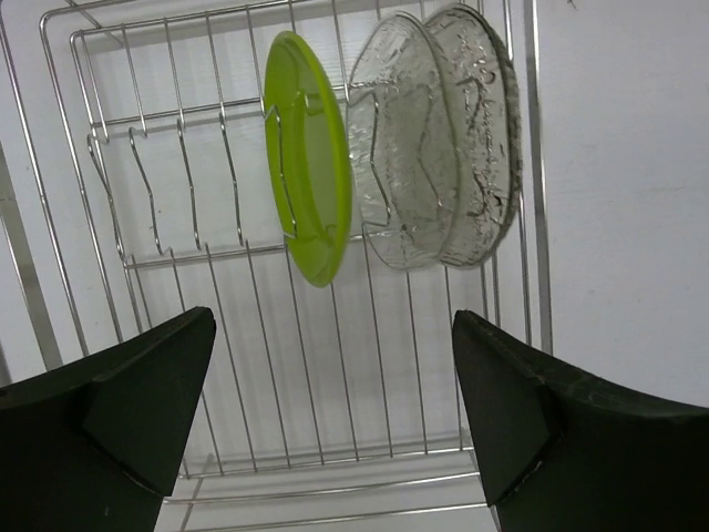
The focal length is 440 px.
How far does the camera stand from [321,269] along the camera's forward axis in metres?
0.260

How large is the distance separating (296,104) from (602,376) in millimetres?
338

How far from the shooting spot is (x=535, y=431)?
83mm

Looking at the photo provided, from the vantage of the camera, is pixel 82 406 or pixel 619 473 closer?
pixel 619 473

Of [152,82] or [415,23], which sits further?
[152,82]

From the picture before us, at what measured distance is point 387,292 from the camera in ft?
1.191

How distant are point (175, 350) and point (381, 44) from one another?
217 millimetres

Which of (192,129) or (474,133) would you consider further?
(192,129)

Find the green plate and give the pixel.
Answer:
(308, 166)

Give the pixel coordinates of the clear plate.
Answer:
(432, 144)

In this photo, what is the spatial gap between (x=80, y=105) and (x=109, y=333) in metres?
0.187

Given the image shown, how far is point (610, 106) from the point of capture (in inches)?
12.99

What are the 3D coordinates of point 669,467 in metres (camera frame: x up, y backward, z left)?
(-0.024, -0.052, -0.039)

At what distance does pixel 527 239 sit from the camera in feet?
1.159

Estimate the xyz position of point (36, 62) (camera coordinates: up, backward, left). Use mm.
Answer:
(159, -330, 238)

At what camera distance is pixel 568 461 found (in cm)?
7.0

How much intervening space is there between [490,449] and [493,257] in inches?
10.46

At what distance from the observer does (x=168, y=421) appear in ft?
0.377

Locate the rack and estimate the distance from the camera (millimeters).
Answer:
(166, 166), 345 millimeters

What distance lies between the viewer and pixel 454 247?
248 mm
